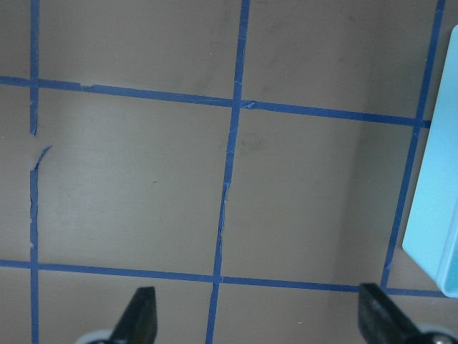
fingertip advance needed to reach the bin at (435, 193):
24 centimeters.
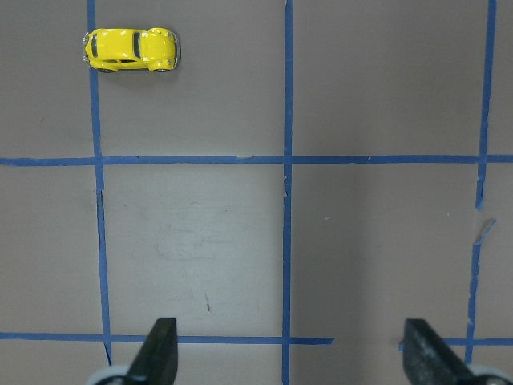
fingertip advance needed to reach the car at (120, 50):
29 centimeters.
